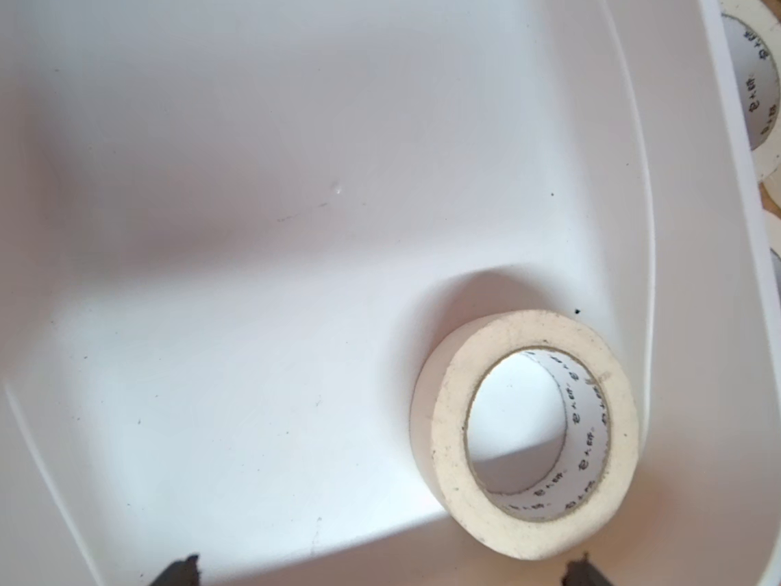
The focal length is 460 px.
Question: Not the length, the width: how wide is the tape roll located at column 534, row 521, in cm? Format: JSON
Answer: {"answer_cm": 11.4}

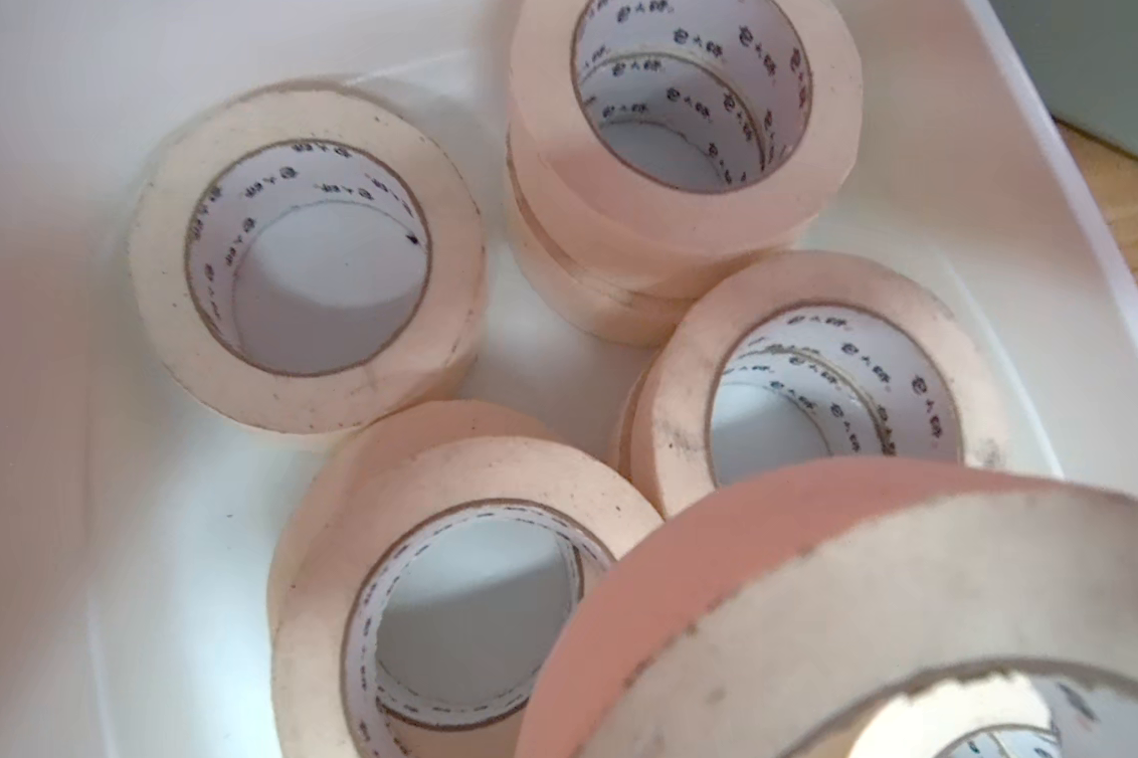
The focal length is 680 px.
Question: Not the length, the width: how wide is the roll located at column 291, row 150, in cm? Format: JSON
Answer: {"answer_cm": 11.2}

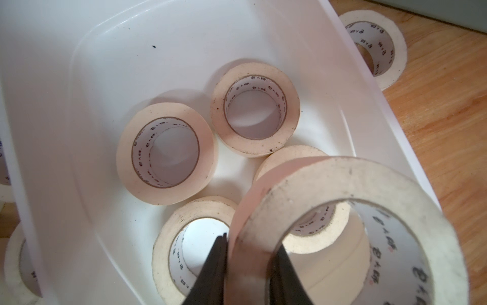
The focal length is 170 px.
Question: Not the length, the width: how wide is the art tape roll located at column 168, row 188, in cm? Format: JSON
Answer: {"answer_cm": 11.6}

